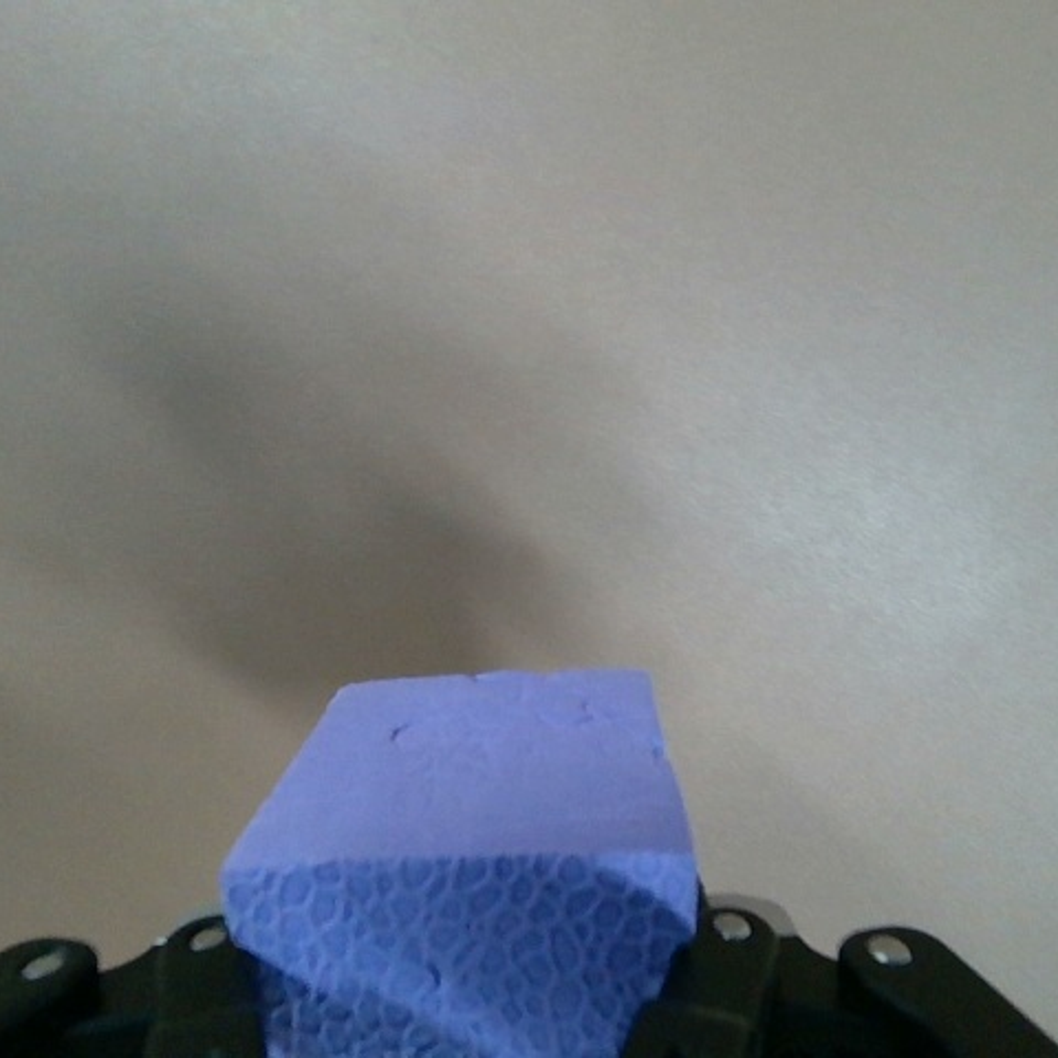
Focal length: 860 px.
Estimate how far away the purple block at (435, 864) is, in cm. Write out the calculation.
Physical span ≈ 5.8 cm
Endpoints: (225, 864), (695, 864)
Span in pixels = 695 - 225 = 470 px
Distance = focal length * physical span / span in pixels = 860 * 5.8 / 470 = 10.6 cm
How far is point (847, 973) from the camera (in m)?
0.108
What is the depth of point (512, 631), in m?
0.254
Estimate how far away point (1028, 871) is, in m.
0.257
